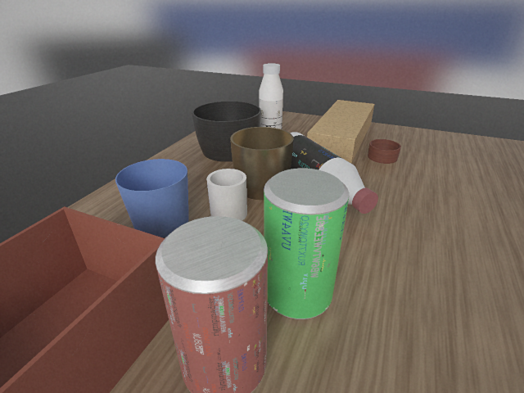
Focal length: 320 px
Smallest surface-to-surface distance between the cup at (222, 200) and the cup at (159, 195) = 2.3 centimetres
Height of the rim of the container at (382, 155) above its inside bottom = 2.2 centimetres
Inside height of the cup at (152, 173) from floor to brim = 6.1 centimetres
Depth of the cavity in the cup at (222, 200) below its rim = 4.8 centimetres
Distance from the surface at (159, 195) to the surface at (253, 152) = 13.1 centimetres
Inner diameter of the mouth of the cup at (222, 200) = 4.1 centimetres
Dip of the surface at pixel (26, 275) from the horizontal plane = 90 degrees
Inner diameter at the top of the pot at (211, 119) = 11.5 centimetres
